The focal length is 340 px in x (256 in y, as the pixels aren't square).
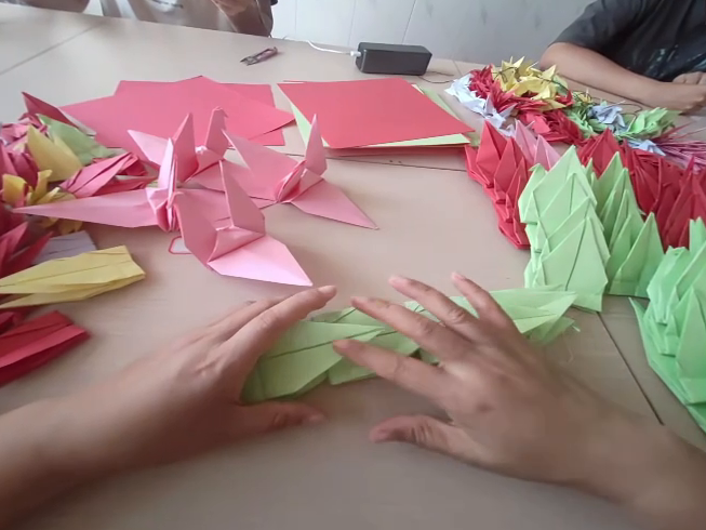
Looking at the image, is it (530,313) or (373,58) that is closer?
(530,313)

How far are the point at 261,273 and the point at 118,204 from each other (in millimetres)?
154

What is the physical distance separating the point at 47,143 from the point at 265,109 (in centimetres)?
26.1

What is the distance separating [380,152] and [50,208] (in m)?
0.343

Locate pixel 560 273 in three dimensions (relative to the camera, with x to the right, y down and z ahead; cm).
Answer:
(18.3, 0.8, 30.8)

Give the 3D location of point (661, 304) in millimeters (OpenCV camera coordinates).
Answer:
(250, 41, 290)

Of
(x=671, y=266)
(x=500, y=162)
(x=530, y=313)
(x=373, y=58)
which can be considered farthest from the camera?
(x=373, y=58)

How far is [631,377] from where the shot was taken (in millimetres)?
282

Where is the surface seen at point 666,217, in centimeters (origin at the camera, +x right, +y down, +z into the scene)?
(31.7, -6.4, 34.4)

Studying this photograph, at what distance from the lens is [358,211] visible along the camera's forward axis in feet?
1.113

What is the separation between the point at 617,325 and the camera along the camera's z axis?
12.20 inches

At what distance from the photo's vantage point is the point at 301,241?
1.059ft

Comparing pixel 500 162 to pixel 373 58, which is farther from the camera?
pixel 373 58

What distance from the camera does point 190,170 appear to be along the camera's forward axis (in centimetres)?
31.4

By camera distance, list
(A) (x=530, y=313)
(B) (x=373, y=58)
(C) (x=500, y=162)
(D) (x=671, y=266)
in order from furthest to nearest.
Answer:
(B) (x=373, y=58) > (C) (x=500, y=162) > (D) (x=671, y=266) > (A) (x=530, y=313)

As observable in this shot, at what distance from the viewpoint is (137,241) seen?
29.1cm

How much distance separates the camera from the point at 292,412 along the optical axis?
207 mm

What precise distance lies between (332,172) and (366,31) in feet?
5.071

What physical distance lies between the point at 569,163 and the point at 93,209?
430 millimetres

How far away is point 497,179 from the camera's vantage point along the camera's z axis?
36.8cm

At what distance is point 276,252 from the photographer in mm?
267

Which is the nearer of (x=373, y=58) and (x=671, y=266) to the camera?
(x=671, y=266)

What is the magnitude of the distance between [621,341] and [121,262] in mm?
414
